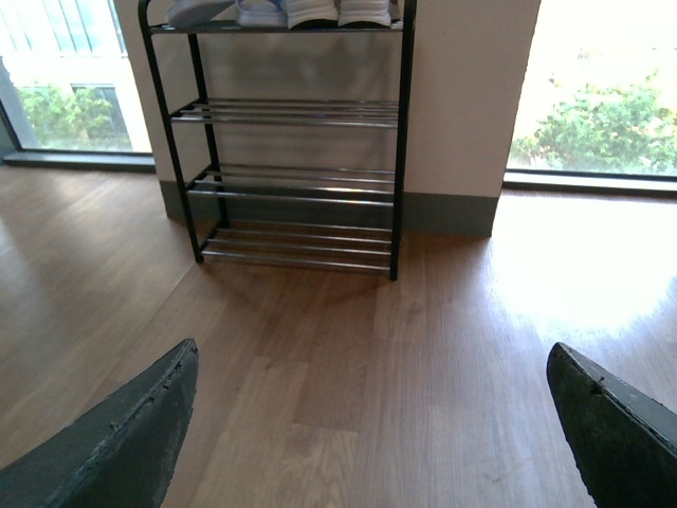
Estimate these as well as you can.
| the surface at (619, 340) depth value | 0.834 meters. |
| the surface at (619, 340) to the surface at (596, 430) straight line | 0.916 meters. |
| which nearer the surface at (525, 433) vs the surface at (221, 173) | The surface at (525, 433). |
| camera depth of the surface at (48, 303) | 0.995 meters. |
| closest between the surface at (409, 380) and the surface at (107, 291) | The surface at (409, 380). |
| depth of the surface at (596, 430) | 0.083 meters. |
